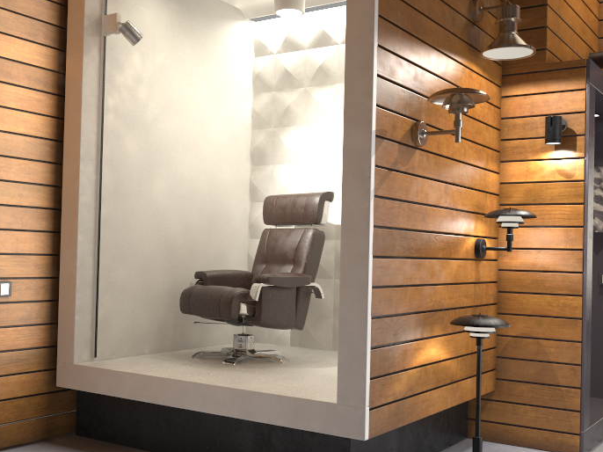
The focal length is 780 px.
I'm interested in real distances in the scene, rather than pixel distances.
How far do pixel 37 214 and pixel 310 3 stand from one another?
7.93ft

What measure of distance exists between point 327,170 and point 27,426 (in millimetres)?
2587

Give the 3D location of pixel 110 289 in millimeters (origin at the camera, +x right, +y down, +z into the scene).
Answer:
(-1150, 383, 4625)

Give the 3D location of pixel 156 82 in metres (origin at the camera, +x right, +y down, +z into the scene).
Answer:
(-0.93, -0.92, 4.98)

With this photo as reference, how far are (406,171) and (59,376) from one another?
2.32m

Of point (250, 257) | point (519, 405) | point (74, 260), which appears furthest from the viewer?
point (250, 257)

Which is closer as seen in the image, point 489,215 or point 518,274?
point 489,215

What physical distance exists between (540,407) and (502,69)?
2.07 meters

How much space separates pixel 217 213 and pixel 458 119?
227cm

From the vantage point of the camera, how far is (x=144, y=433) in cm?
432

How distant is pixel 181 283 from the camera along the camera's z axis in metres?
5.17

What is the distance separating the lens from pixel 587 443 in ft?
15.3

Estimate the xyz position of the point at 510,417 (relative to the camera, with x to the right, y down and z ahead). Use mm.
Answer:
(1267, 1164, 4786)

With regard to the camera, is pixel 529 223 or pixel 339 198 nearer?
pixel 529 223

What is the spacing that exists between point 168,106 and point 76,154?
839mm

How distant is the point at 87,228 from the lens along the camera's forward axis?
14.7 ft

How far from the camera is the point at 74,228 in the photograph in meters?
4.42

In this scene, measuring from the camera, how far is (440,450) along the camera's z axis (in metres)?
4.56

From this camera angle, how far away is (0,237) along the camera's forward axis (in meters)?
4.18

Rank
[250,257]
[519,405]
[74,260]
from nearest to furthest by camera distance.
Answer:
1. [74,260]
2. [519,405]
3. [250,257]

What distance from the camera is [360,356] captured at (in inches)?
134

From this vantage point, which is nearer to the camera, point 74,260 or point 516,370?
point 74,260

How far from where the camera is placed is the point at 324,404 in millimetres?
3495
